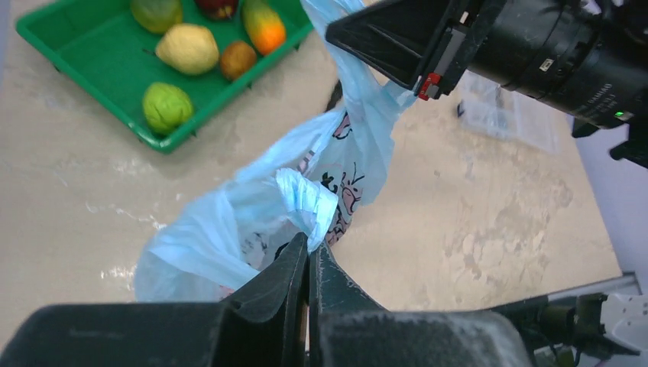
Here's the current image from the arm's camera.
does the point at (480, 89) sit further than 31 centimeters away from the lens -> yes
